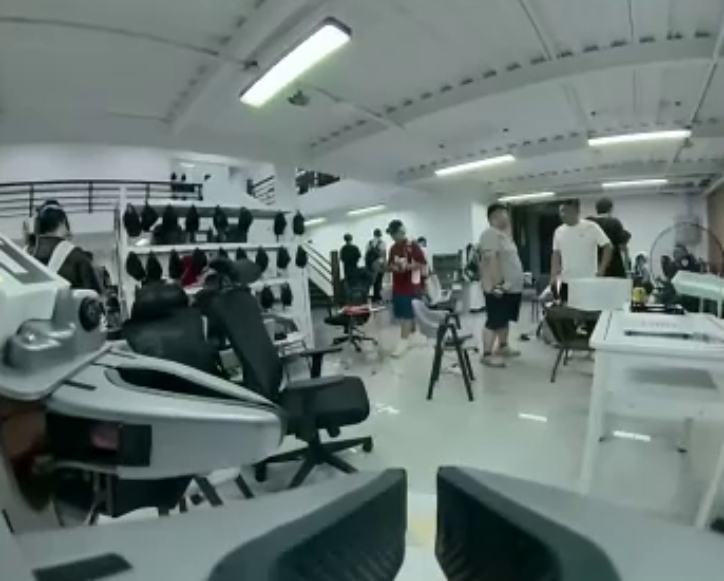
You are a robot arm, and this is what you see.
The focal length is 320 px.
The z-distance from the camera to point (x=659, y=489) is 0.9 metres.
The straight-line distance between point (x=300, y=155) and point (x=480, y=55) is 2.8 metres.
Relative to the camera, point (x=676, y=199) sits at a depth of 3.3 metres.
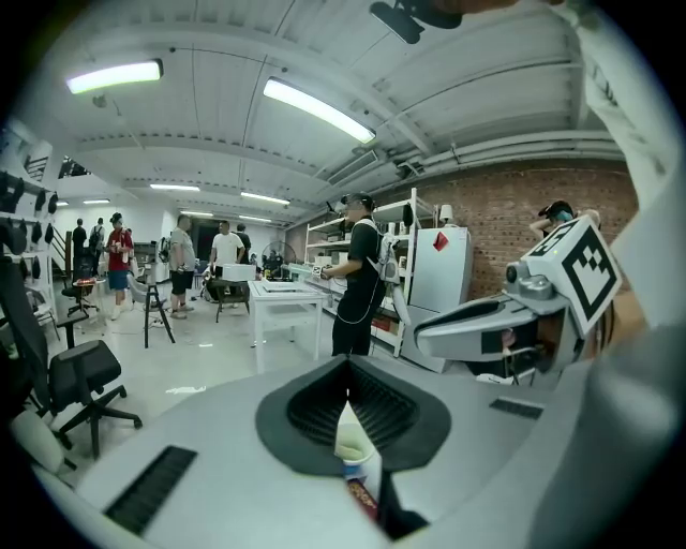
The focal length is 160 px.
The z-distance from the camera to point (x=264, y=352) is 1.6 metres.
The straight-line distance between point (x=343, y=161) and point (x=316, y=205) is 2.3 metres.
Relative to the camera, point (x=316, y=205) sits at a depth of 4.7 metres.
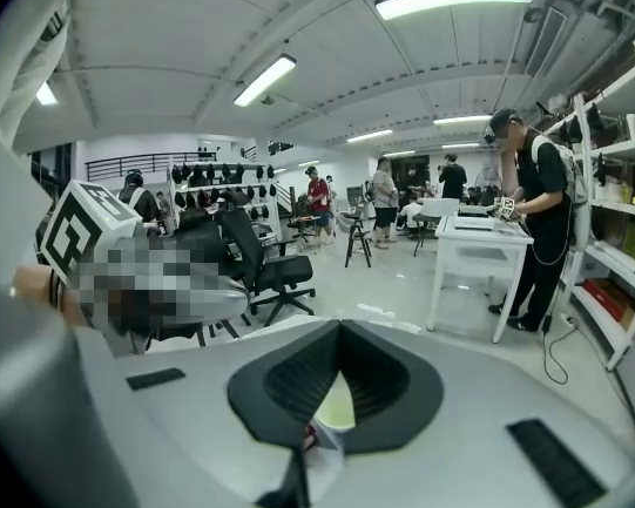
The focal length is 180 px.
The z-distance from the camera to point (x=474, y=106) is 2.0 metres.
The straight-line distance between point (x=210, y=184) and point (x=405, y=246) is 3.7 metres.
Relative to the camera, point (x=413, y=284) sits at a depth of 1.8 metres.
